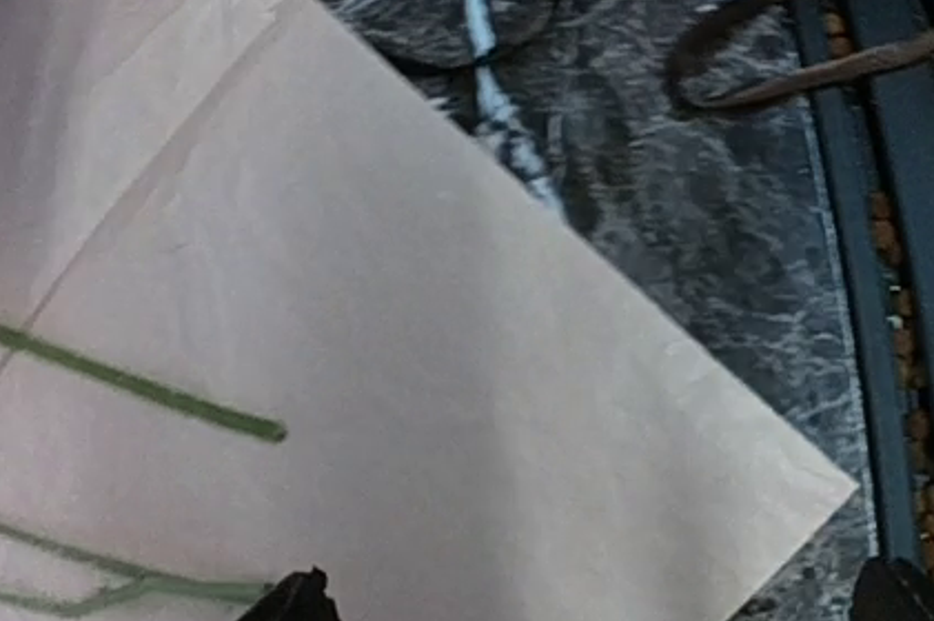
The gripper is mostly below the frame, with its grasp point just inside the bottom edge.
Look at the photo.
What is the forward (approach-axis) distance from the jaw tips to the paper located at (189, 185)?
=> approx. 16.2 centimeters
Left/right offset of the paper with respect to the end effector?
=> 14.1 centimeters to the left
